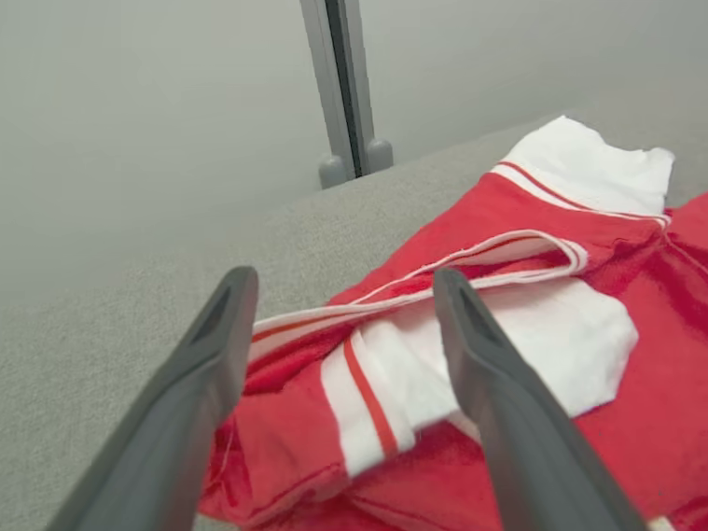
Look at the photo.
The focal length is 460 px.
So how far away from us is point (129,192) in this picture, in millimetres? I'd estimate 559 mm.
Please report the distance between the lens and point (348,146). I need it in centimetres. The camera is 63.8 cm from point (348,146).
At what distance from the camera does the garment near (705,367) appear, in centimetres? The depth is 15.4 cm.
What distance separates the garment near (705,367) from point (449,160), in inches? That's roughly 9.7 in.
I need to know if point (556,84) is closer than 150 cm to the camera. Yep
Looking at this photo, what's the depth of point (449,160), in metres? 0.365 m.
